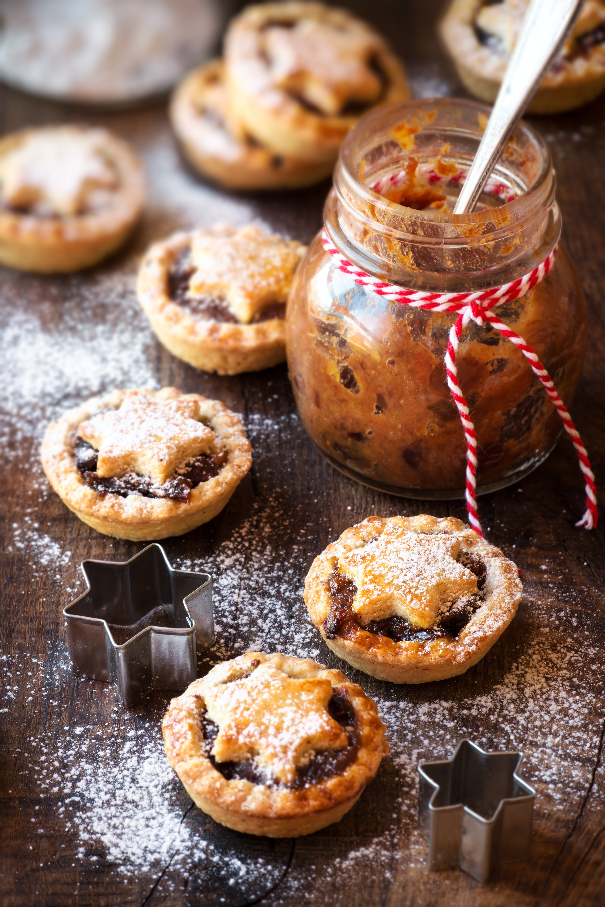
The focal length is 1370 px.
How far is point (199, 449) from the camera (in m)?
0.43
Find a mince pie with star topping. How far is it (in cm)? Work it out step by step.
Location: (275, 745)
Edges: (164, 735), (387, 752)
Span in the image = √((387 − 164)² + (752 − 735)²) = 224 px
Actual span ≈ 6.0 cm
Depth = focal length × actual span / span in the image = 1370 × 6.0 / 224 = 36.7 cm
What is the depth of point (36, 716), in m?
0.39
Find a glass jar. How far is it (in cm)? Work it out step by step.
Location: (406, 345)
Edges: (423, 495), (444, 98)
Span in the image = √((444 − 423)² + (495 − 98)²) = 398 px
Actual span ≈ 12.1 cm
Depth = focal length × actual span / span in the image = 1370 × 12.1 / 398 = 41.7 cm
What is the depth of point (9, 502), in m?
0.45
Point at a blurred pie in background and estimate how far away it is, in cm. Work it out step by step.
Location: (230, 140)
Edges: (174, 93), (299, 187)
Span in the image = √((299 − 174)² + (187 − 93)²) = 156 px
Actual span ≈ 6.5 cm
Depth = focal length × actual span / span in the image = 1370 × 6.5 / 156 = 57.1 cm
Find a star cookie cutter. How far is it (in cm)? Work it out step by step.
Location: (139, 624)
Edges: (72, 669), (210, 577)
Span in the image = √((210 − 72)² + (669 − 577)²) = 166 px
Actual span ≈ 4.9 cm
Depth = focal length × actual span / span in the image = 1370 × 4.9 / 166 = 40.4 cm
